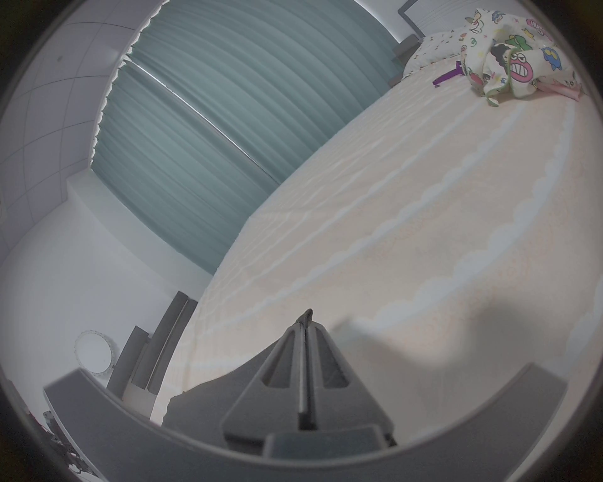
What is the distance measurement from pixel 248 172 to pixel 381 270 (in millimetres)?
1530

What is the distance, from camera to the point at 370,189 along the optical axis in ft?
0.667

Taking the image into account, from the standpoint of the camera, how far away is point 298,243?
0.857ft

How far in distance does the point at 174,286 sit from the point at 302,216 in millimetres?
2136

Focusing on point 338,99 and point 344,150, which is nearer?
point 344,150

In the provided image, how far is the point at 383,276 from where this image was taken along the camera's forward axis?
114 mm

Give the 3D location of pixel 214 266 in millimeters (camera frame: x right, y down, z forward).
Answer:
(-1189, 348, 2080)

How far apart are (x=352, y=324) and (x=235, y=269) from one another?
44.5cm

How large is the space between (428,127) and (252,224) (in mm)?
818

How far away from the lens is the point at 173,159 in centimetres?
126.7

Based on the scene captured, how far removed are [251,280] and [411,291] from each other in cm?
28.4

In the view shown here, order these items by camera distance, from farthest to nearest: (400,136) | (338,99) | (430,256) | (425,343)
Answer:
(338,99), (400,136), (430,256), (425,343)

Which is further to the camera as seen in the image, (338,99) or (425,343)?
(338,99)

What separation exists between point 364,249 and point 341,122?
4.635 feet

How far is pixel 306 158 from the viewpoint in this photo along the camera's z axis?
132.0 centimetres

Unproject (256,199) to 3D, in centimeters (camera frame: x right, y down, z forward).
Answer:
(-44.2, -41.4, 154.5)

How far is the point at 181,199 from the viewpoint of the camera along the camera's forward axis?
152.7cm

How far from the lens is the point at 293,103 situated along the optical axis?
1.057m

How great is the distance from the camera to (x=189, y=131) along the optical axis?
44.55 inches

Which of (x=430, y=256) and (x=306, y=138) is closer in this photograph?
(x=430, y=256)

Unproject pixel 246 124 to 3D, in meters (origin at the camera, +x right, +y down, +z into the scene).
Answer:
(-0.458, -0.976, 1.144)

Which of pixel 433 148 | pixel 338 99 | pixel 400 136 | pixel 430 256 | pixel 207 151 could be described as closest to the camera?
pixel 430 256

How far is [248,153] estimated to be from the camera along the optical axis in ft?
4.227
